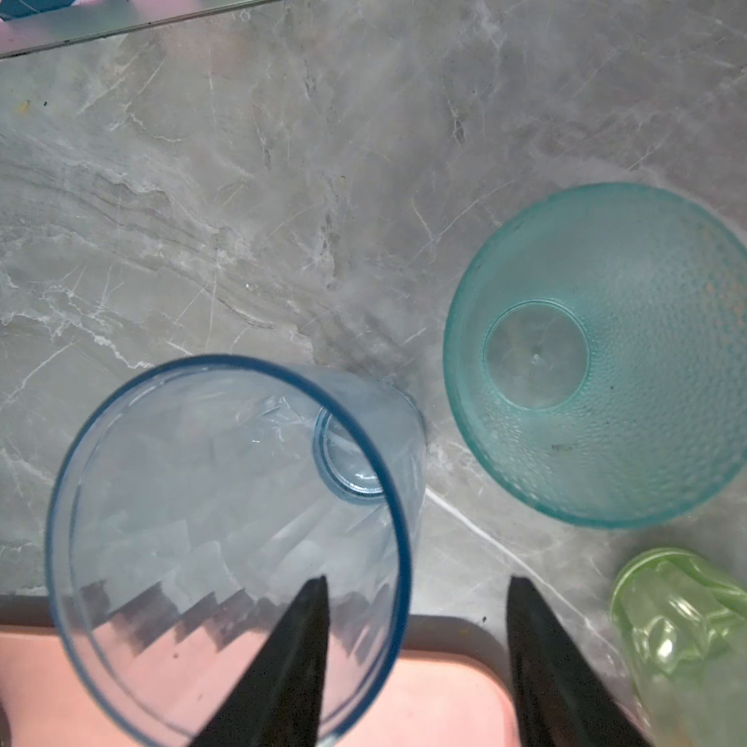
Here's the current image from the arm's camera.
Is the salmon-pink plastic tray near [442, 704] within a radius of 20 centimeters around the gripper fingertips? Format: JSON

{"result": true}

